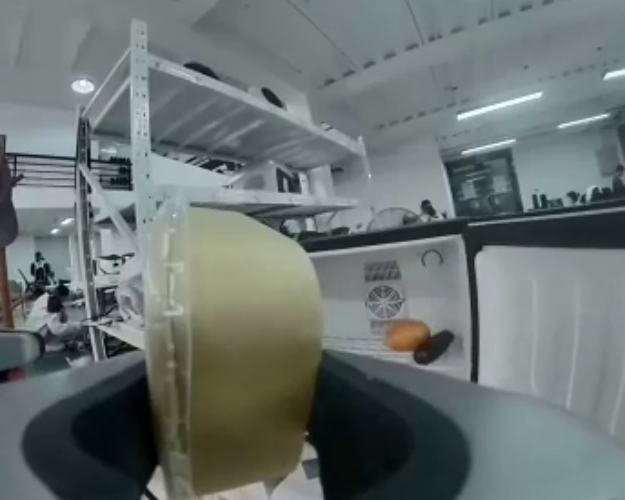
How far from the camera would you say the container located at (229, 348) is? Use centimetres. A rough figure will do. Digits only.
6
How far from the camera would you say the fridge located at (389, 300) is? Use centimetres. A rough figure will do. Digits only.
69
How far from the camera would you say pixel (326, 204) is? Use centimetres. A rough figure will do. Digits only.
147
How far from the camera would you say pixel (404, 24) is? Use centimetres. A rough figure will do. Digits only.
197
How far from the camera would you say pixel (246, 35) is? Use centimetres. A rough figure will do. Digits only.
176
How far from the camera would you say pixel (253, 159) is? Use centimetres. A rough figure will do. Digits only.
184
